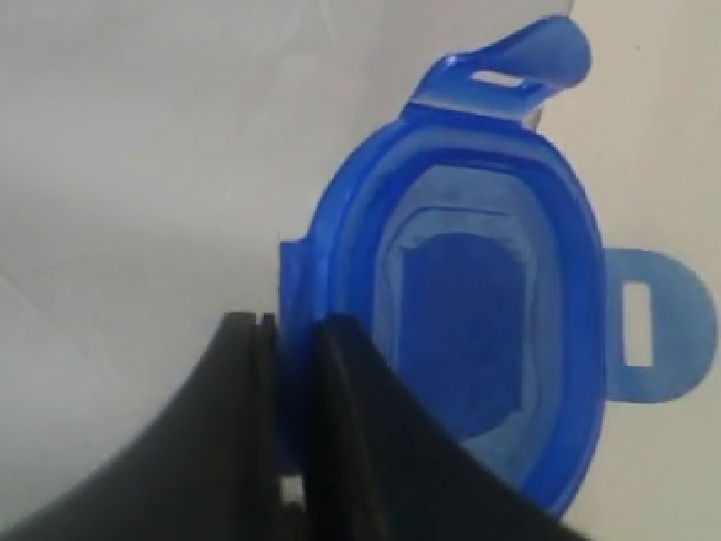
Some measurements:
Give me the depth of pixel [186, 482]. 0.074 meters.
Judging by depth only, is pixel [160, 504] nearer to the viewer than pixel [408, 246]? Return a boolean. True
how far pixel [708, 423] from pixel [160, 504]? 0.375 meters.
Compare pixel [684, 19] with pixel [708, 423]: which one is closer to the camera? Pixel [708, 423].
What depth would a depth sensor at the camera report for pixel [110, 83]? 0.475 meters.
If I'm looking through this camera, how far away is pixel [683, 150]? 0.449 meters.
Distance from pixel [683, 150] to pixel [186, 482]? 0.426 meters.
